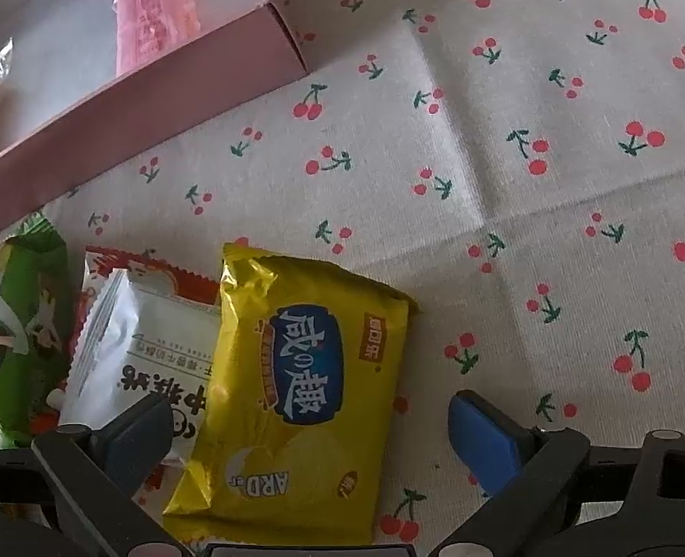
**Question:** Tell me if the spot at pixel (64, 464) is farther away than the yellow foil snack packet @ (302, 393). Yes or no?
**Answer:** No

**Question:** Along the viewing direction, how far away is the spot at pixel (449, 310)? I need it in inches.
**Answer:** 6.5 in

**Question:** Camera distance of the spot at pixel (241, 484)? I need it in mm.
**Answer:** 133 mm

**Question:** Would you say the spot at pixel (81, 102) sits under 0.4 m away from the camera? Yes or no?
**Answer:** Yes

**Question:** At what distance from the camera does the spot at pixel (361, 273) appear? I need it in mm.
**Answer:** 178 mm

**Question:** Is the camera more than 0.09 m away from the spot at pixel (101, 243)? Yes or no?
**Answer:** Yes

